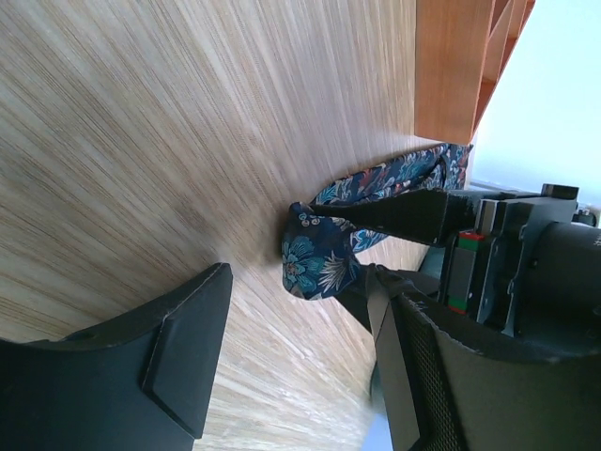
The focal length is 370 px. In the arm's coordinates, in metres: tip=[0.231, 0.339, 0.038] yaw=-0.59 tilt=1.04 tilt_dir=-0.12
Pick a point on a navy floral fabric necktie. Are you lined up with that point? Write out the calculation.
Navy floral fabric necktie: at (320, 244)
Where the gripper would land if it went straight down: (246, 250)
Offset right in the image: about 0.017 m
Offset up in the image: about 0.004 m
Image right, in the arm's axes = (cos(yaw), sin(yaw)) = (cos(-0.59), sin(-0.59)) = (0.831, -0.556)
Image up, in the arm's axes = (-sin(yaw), cos(yaw)) = (0.556, 0.831)
Move = offset right * image right + offset up * image up = 0.017 * (0.831, -0.556) + 0.004 * (0.556, 0.831) = (0.016, -0.006) m
Goal = tip + move = (0.231, 0.339) + (0.016, -0.006) = (0.247, 0.333) m
Length of the move = sqrt(0.016^2 + (-0.006)^2) = 0.017 m
Lined up (within 0.02 m)? 0.017 < 0.02, so yes
